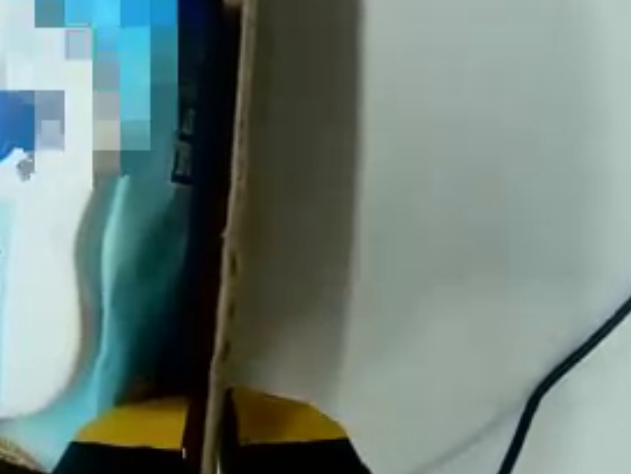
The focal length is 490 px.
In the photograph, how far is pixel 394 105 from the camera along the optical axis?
14.4cm

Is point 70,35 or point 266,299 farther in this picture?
point 266,299

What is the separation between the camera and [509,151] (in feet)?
0.49

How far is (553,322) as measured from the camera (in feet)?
0.50

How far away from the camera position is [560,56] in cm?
15.0

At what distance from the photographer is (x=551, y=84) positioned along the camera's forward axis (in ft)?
0.49

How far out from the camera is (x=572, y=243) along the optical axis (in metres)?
0.15

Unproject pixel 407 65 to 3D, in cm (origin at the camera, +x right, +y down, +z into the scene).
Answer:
(3.0, -5.2, 14.4)

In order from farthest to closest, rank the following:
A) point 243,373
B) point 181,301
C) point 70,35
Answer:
point 243,373 > point 181,301 > point 70,35

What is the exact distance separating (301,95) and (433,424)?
0.364 ft

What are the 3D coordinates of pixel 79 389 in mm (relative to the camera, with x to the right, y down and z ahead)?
(-43, 31, 83)

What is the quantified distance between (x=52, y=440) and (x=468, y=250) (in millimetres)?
124

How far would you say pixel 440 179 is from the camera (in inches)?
5.74

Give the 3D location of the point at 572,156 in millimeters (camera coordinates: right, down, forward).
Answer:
(90, -24, 151)

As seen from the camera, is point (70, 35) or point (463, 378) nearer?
point (70, 35)

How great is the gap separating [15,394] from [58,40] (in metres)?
0.07

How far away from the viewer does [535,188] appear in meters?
0.15

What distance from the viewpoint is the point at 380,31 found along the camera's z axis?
14.3cm

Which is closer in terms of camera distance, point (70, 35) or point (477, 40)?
point (70, 35)

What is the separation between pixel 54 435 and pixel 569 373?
0.519ft

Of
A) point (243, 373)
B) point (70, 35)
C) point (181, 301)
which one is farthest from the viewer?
point (243, 373)

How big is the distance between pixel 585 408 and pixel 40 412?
0.17 metres
